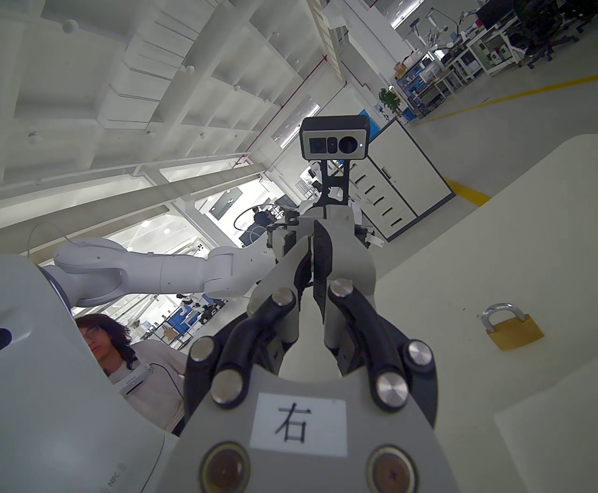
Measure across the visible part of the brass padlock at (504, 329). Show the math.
Actual size ≈ 4.3 cm
Edges: (491, 339), (526, 314)
Size in the image = √((526 − 491)² + (339 − 314)²) = 43 px
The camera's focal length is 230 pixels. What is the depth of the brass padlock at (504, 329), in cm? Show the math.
Distance = focal length × actual size ÷ size in the image = 230 × 4.3 ÷ 43 = 23.0 cm
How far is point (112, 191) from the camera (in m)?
3.583
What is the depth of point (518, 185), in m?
0.393
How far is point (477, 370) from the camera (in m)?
0.235
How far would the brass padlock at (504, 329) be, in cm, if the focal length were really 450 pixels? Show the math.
Distance = focal length × actual size ÷ size in the image = 450 × 4.3 ÷ 43 = 45.0 cm
